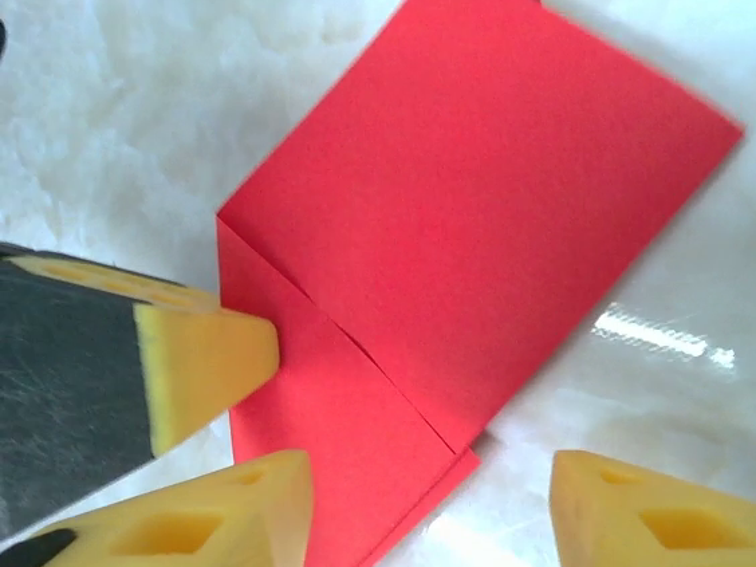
To center the paper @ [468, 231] on the gripper's axis, what sideways and vertical motion is required? Reply in plain English. Answer: It needs 1.0 cm right and 2.3 cm up.
How far ahead of your fingertips is the paper, counting only the way the gripper faces? Reply in plain English. Answer: 6.1 cm forward.
